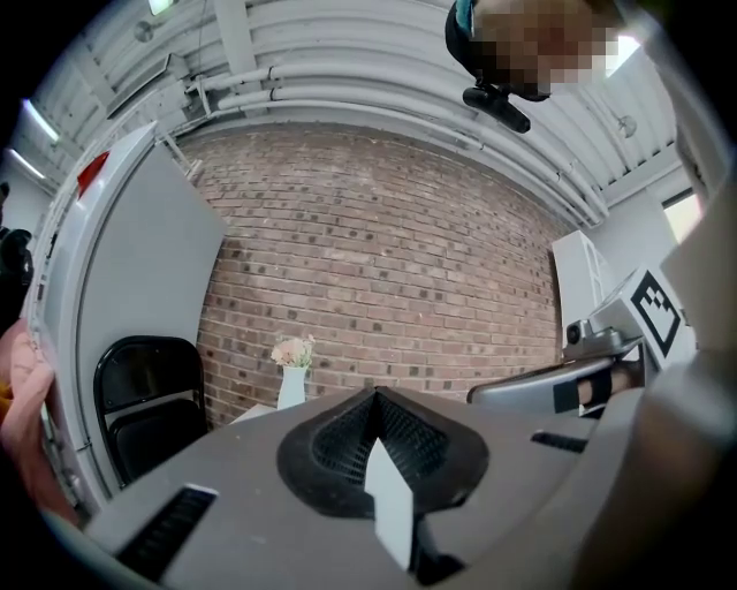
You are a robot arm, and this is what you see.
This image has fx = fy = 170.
Using depth, how far is the brick wall at <380, 255> from the flowers at <291, 349>, in m? A rough figure will do. Tell me briefly.
Roughly 0.54 meters in a straight line.
Would you say the flowers at <291, 349> or the brick wall at <380, 255> is farther from the camera? Tell me briefly.
The brick wall, I'd say.
Can you tell how far the white vase at <291, 388> is from the camera, in m? A rough figure will do. Tell me briefly.
It's 0.47 meters away.
How far off is the point at <465, 365> from whoever took this picture, in m? A rough figure will do. Tell me briefly.
It's about 0.74 meters away.
How far does the point at <339, 264> lie from the point of view of this shot, in m? A rough figure will do. Tell me briefly.
It's 0.75 meters away.
Estimate how far from the lens the point at <351, 279> is. [m] A rough figure will do. Tell me briefly.
I'd estimate 0.75 meters.
Give the depth of the point at <447, 367> relative to the camera. [m] A rough figure will do. Tell me briefly.
I'd say 0.73 meters.
